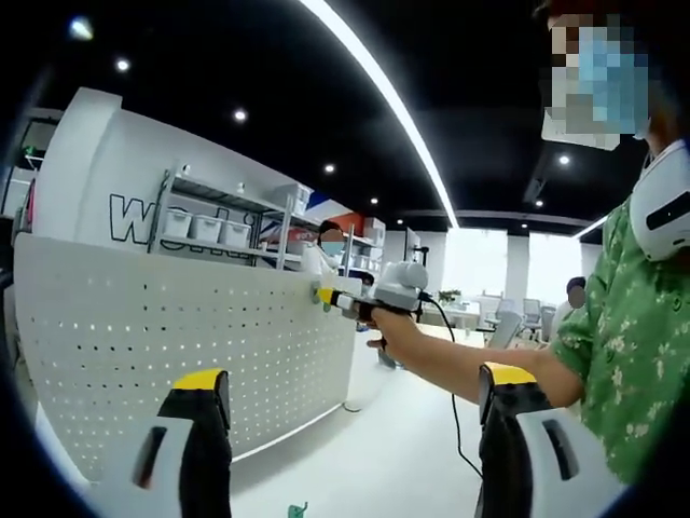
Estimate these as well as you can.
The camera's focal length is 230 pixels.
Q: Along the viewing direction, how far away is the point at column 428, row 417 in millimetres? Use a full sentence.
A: The scene depth at the point at column 428, row 417 is 511 millimetres.
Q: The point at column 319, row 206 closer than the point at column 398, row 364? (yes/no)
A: no
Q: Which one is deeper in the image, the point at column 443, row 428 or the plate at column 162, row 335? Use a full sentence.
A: Given the plate at column 162, row 335 and the point at column 443, row 428, the farther one from the lens is the point at column 443, row 428.
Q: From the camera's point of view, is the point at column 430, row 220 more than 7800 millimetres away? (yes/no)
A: no
